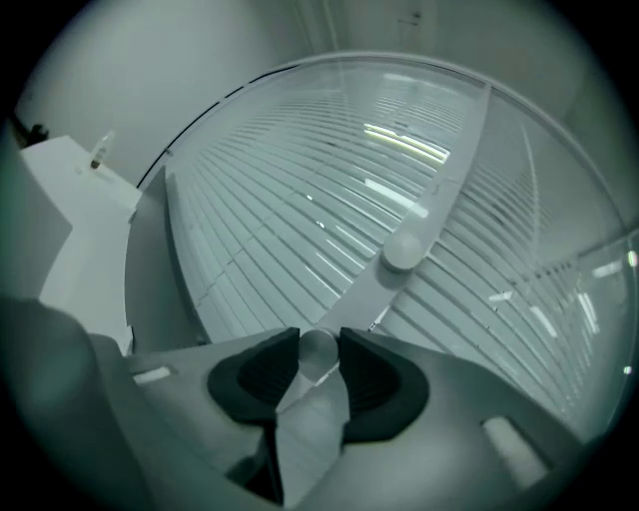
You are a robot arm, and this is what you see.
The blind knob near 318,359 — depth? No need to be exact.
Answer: The blind knob near 318,359 sits about 11 cm away.
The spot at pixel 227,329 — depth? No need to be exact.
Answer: The spot at pixel 227,329 sits about 16 cm away.
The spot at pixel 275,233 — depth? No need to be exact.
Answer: The spot at pixel 275,233 sits about 19 cm away.
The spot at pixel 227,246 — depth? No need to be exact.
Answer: The spot at pixel 227,246 sits about 21 cm away.
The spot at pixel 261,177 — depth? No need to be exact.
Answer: The spot at pixel 261,177 sits about 25 cm away.
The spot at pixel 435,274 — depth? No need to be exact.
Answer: The spot at pixel 435,274 sits about 13 cm away.
